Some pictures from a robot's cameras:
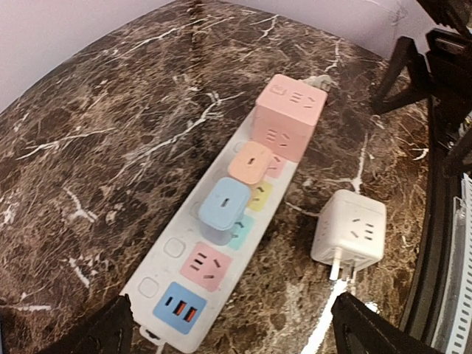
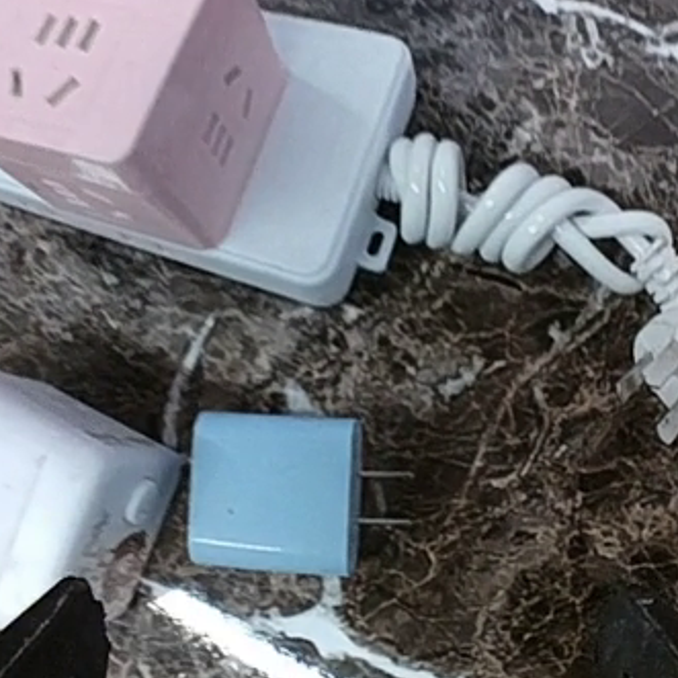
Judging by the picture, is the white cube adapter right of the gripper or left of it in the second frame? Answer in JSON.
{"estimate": "left"}
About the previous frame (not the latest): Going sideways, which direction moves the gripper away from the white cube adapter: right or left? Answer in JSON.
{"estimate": "left"}
